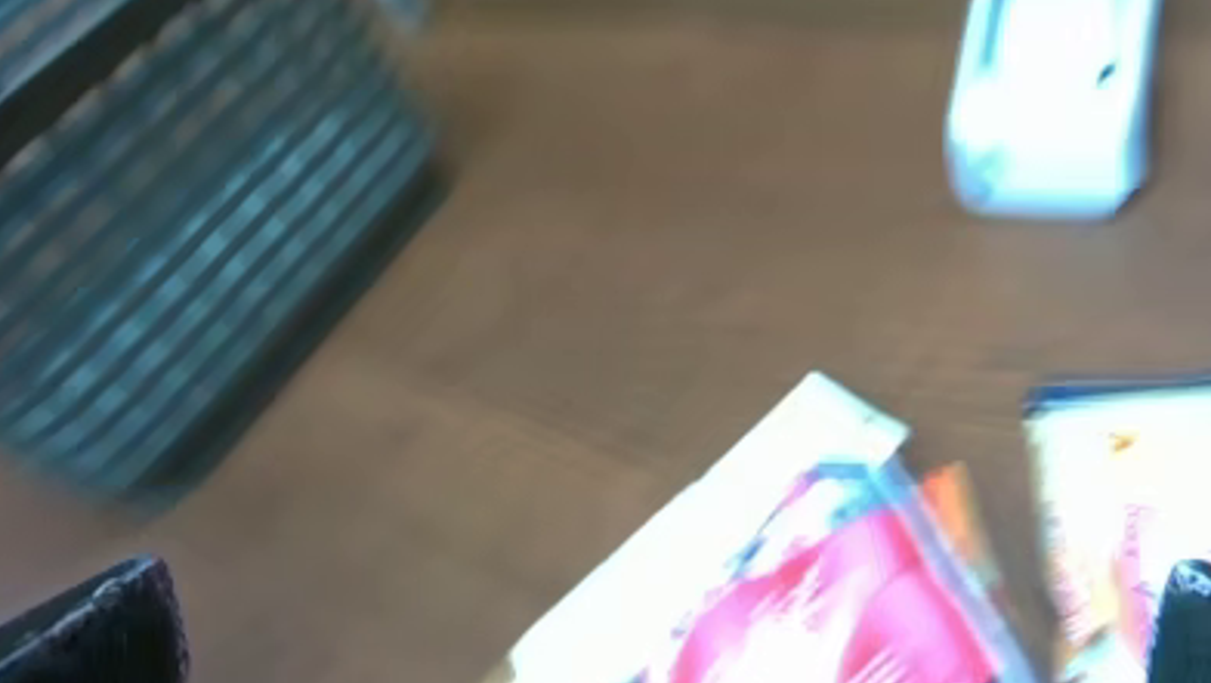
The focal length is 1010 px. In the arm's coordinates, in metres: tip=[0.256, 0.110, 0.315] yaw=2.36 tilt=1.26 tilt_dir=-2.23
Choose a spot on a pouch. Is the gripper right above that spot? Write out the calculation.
Pouch: pixel (841, 619)
Going straight down, the gripper lands: below the picture
Offset right in the picture: about -0.031 m
Offset up in the picture: about 0.115 m
Picture right, in the arm's axes = (cos(yaw), sin(yaw)) = (cos(2.36), sin(2.36)) = (-0.710, 0.704)
Picture up, in the arm's axes = (-sin(yaw), cos(yaw)) = (-0.704, -0.710)
Move = offset right * picture right + offset up * picture up = -0.031 * (-0.710, 0.704) + 0.115 * (-0.704, -0.710) = (-0.059, -0.103) m
Target = tip + move = (0.256, 0.110) + (-0.059, -0.103) = (0.197, 0.007) m
Distance to move = sqrt((-0.059)^2 + (-0.103)^2) = 0.119 m
Lined up (within 0.02 m)? 0.119 >= 0.02, so no
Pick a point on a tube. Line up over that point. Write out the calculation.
Tube: pixel (702, 545)
Going straight down, the gripper lands: below the picture
Offset right in the picture: about -0.098 m
Offset up in the picture: about 0.183 m
Picture right, in the arm's axes = (cos(yaw), sin(yaw)) = (cos(2.36), sin(2.36)) = (-0.710, 0.704)
Picture up, in the arm's axes = (-sin(yaw), cos(yaw)) = (-0.704, -0.710)
Move = offset right * picture right + offset up * picture up = -0.098 * (-0.710, 0.704) + 0.183 * (-0.704, -0.710) = (-0.059, -0.199) m
Target = tip + move = (0.256, 0.110) + (-0.059, -0.199) = (0.197, -0.089) m
Distance to move = sqrt((-0.059)^2 + (-0.199)^2) = 0.208 m
Lined up before moving (within 0.02 m)? 0.208 >= 0.02, so no
